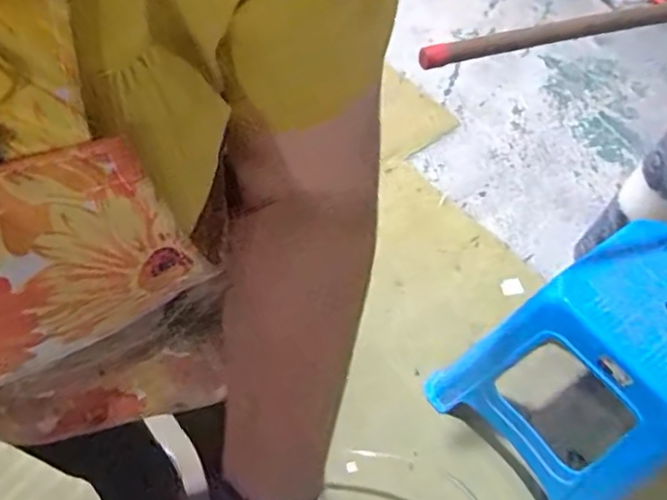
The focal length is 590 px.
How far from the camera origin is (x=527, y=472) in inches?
47.19

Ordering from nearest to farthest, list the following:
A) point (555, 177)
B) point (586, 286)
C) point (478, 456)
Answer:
point (586, 286), point (478, 456), point (555, 177)

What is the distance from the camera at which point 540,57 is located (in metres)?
1.99

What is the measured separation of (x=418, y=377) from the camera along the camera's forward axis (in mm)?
1311

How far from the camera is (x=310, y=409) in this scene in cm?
31.8

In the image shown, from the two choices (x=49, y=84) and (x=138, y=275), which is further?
(x=138, y=275)

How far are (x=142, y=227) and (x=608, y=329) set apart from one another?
34.18 inches

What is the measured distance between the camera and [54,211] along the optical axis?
0.16m

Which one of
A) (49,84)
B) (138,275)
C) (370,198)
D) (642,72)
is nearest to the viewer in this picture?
(49,84)

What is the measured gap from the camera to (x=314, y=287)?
319 millimetres

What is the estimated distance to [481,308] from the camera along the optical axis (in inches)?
56.44

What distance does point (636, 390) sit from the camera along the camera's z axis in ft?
2.84

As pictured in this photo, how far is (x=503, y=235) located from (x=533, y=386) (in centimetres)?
44.2

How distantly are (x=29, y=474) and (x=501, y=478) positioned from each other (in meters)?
0.90

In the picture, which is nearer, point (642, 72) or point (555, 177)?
point (555, 177)

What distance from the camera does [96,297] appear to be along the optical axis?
7.44 inches

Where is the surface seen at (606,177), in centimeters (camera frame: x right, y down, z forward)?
(74.5, -20.3, 169.1)

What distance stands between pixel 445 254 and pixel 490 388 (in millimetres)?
455

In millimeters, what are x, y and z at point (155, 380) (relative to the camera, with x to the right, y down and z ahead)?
(-182, 132, 593)

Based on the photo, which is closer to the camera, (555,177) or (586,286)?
(586,286)

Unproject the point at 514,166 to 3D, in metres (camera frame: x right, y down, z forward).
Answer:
(0.500, -0.238, 1.694)

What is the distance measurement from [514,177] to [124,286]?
1612 millimetres

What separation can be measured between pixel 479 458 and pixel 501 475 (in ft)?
0.15
